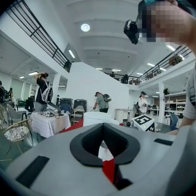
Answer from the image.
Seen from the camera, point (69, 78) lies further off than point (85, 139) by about 3.11 m.
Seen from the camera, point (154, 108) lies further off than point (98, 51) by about 0.65 m.
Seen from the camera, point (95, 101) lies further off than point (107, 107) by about 0.52 m.
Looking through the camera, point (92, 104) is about 2.94 m away.
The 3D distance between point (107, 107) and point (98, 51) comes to 4.37 m.
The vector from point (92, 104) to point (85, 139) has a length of 2.89 m.
